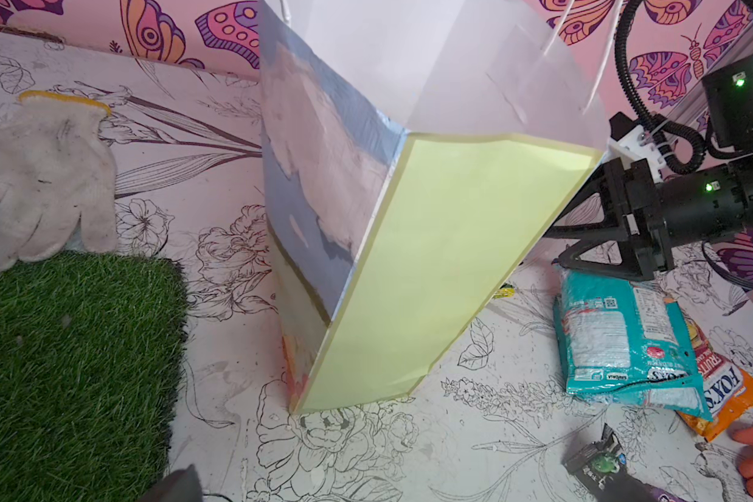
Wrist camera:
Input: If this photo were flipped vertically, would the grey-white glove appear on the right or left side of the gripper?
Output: Left
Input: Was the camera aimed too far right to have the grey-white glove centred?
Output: Yes
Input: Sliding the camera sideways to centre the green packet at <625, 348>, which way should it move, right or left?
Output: Right
